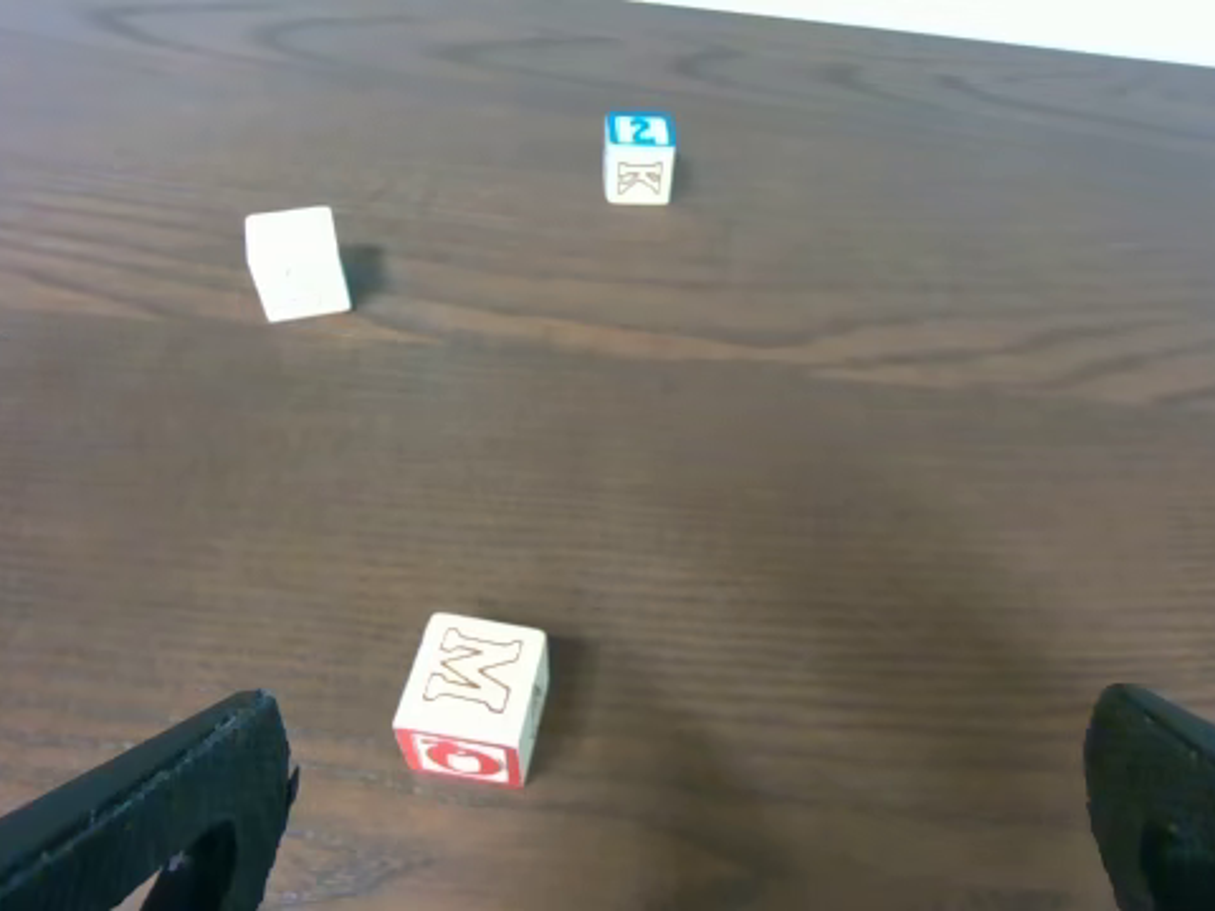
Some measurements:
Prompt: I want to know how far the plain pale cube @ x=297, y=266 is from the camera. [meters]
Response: 0.300 meters

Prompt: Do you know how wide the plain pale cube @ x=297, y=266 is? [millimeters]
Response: 33 millimeters

